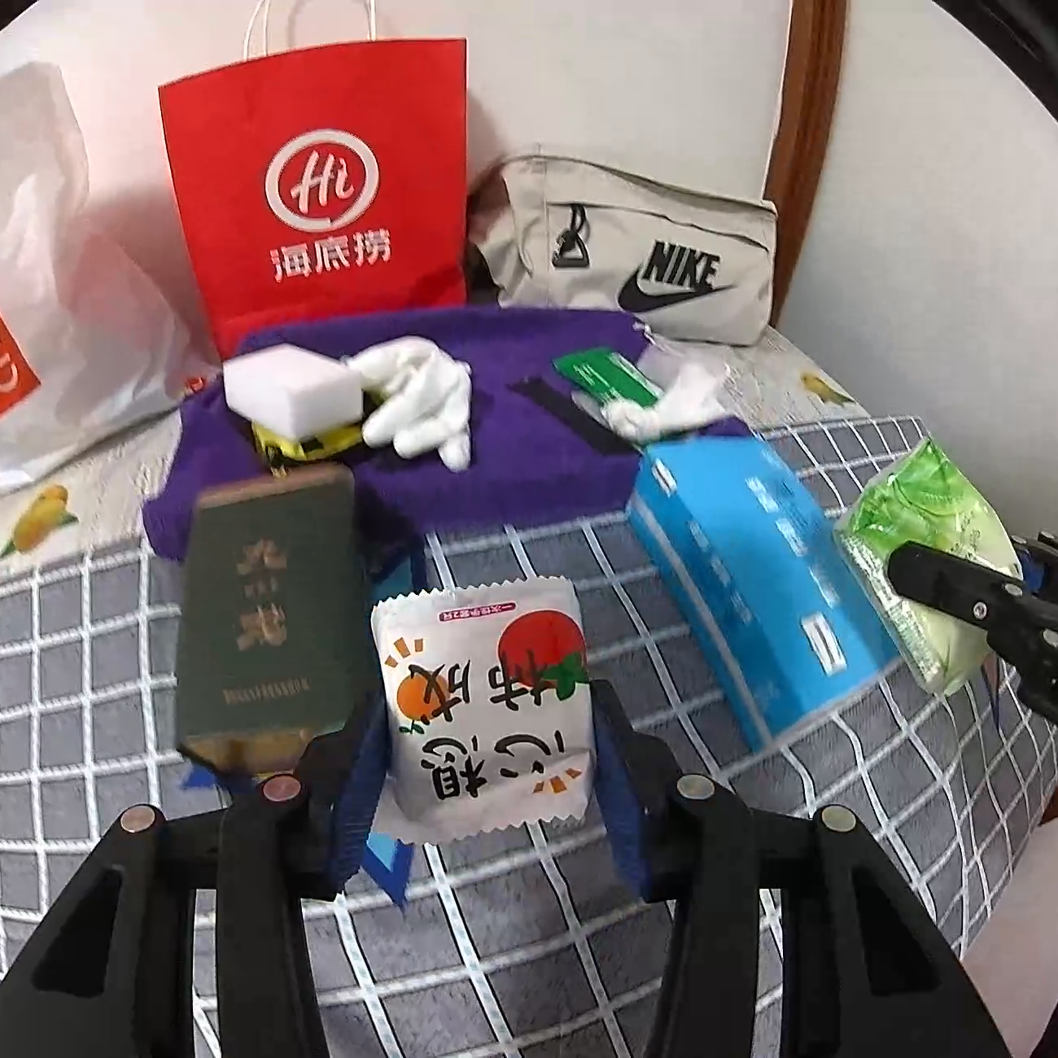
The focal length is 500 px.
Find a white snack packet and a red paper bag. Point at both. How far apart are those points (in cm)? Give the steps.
White snack packet: at (487, 701), depth ≈ 10.5 cm
Red paper bag: at (325, 212), depth ≈ 29.6 cm
Gap across the image ≈ 32.2 cm
Depth gap = 29.6 − 10.5 = 19.1 cm
Distance = √(gap across the image² + depth gap²) = √(32.2² + 19.1²) = 37.4 cm
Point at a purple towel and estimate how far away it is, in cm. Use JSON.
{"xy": [496, 473], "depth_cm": 25.2}
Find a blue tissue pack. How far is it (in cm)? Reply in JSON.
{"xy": [756, 579], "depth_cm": 19.7}
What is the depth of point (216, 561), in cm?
18.1
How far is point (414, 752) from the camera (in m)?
0.102
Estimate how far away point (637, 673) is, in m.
0.229
